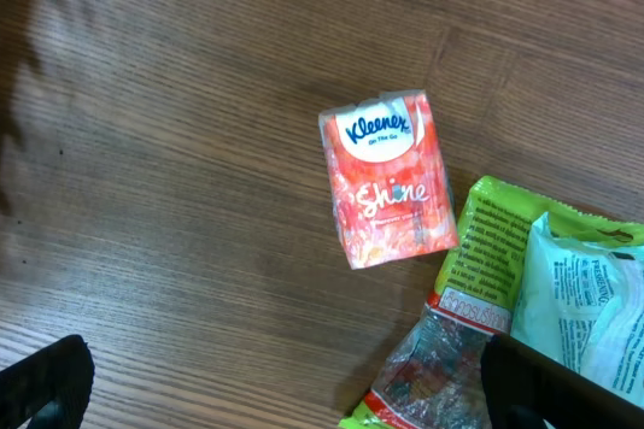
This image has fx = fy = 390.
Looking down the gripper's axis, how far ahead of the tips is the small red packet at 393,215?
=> 9.2 cm.
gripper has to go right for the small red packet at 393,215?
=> Yes.
